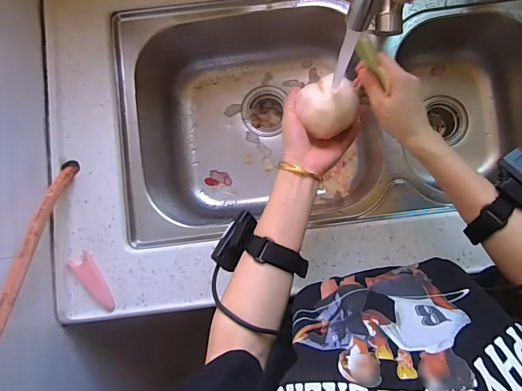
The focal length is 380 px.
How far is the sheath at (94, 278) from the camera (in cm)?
58.0
